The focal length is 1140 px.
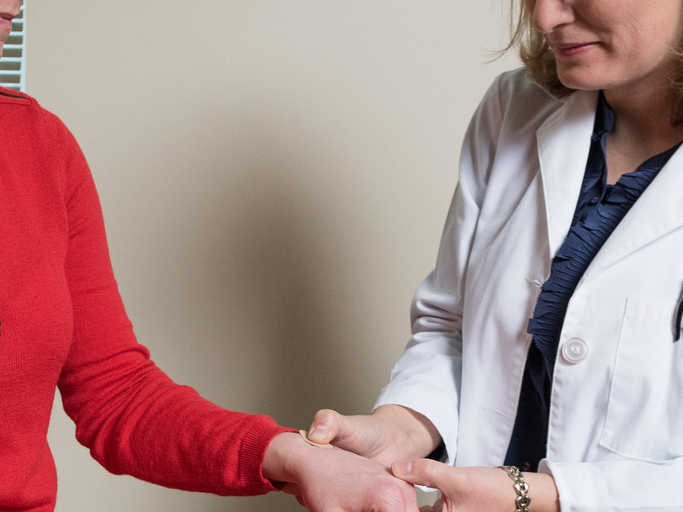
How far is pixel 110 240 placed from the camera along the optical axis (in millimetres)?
1830

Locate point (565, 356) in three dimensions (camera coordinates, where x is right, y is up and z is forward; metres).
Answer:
(0.22, -0.10, 1.20)

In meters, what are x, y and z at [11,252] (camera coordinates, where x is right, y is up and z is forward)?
(-0.33, 0.00, 1.09)

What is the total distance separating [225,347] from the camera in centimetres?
186

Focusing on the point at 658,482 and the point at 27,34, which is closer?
the point at 658,482

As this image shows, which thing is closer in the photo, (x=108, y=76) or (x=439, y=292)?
(x=439, y=292)

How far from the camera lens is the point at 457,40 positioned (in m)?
1.80

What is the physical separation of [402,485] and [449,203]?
730 millimetres

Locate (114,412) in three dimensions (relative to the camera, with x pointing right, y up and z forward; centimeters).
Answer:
(-25, -18, 126)

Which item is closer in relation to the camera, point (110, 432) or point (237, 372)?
point (110, 432)

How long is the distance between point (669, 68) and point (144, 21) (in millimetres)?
851

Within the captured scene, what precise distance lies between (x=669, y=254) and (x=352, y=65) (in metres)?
0.73

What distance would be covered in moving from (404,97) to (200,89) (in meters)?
0.32

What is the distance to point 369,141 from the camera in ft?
5.94

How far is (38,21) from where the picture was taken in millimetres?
1762

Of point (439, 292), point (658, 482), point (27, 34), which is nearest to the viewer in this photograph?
point (658, 482)

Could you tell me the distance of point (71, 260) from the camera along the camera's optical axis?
4.08 ft

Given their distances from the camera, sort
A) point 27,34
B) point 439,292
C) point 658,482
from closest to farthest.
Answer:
1. point 658,482
2. point 439,292
3. point 27,34

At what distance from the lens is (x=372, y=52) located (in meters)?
1.79

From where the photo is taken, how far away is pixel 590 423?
1198 mm

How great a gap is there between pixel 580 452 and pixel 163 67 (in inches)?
36.4

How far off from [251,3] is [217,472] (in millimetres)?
845

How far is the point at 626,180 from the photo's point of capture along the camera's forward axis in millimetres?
1279
